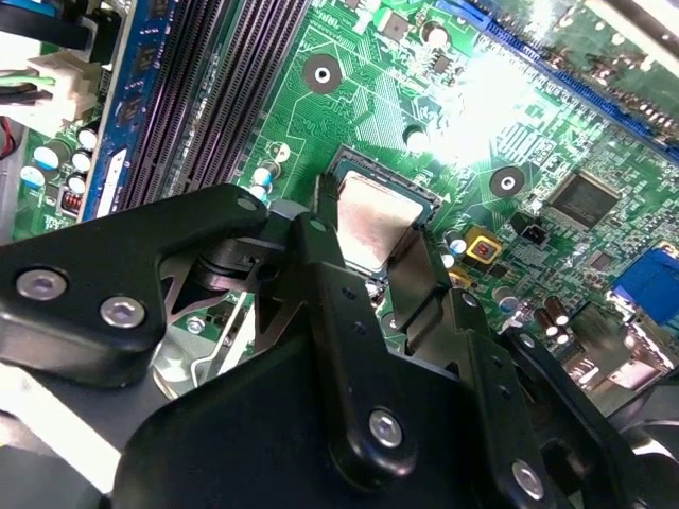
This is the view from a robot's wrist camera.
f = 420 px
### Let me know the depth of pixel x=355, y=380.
70 mm.

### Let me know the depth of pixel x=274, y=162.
147 mm.

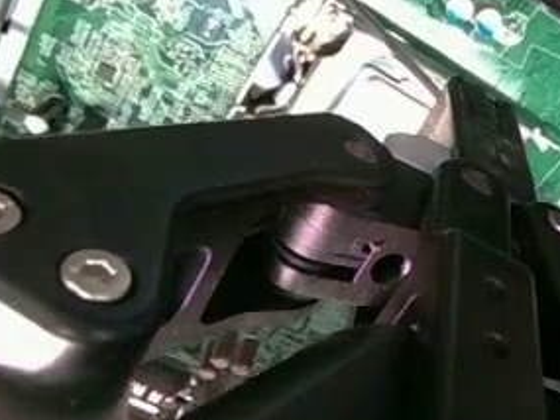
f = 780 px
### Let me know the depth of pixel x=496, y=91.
183 mm.

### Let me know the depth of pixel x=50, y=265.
74 mm.

